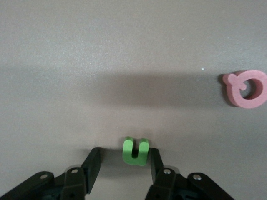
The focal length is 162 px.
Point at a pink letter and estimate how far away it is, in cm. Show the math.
Pixel: (246, 88)
Edge pixels: (244, 71), (244, 108)
Span in pixels = 108 - 71 = 37 px
Actual span ≈ 3.2 cm
Distance from the camera = focal length · actual span / span in pixels = 162 · 3.2 / 37 = 14.0 cm
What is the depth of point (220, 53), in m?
0.139
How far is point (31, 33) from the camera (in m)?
0.140
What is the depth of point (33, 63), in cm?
14.4
